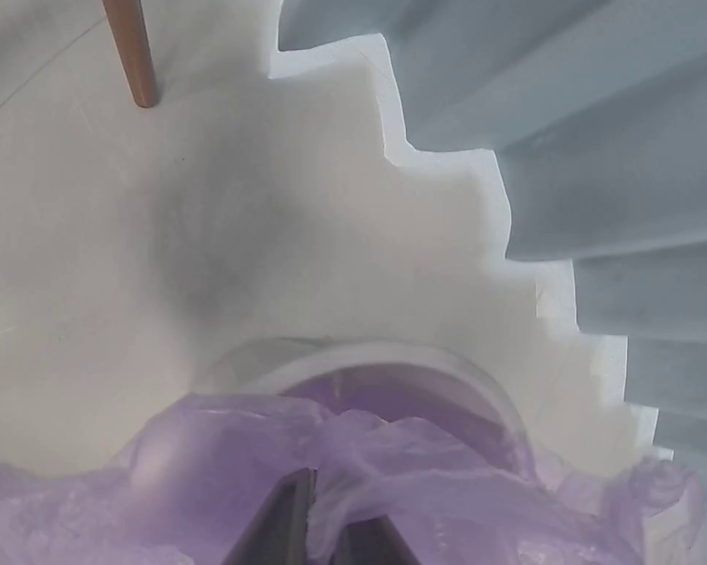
Q: Looking at this photo, what's the depth of the point at (583, 365)?
A: approximately 0.563m
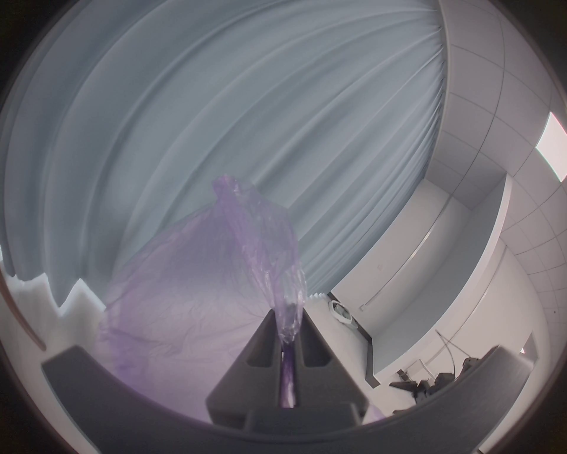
Q: Looking at this photo, what's the depth of the point at (317, 103)?
A: approximately 0.333m
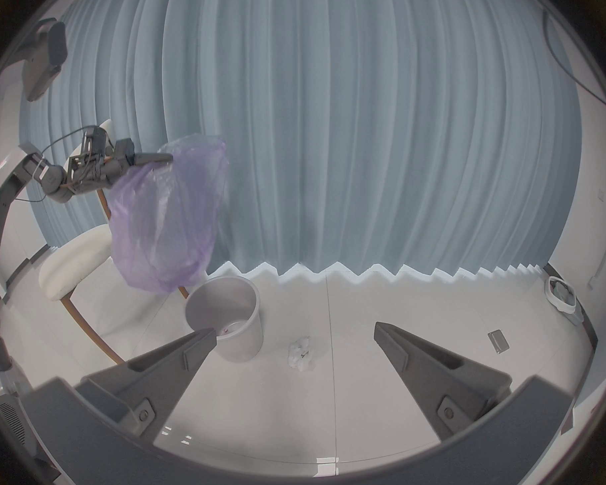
Q: Looking at this photo, what's the depth of the point at (385, 261)?
A: approximately 0.818m
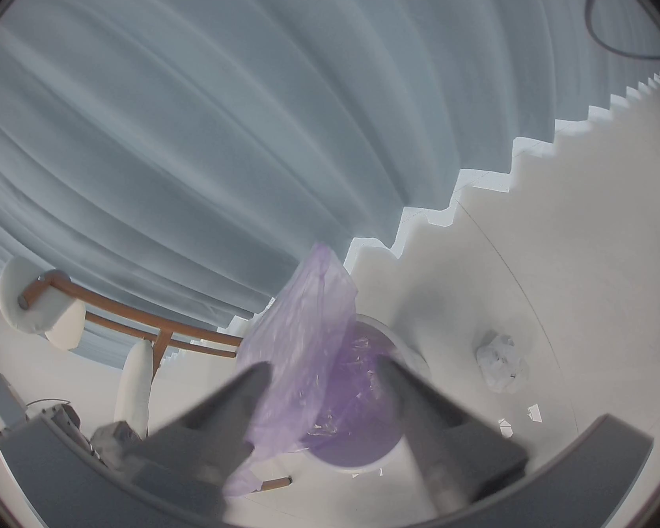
Q: Looking at this photo, what's the depth of the point at (257, 207)?
A: approximately 0.410m
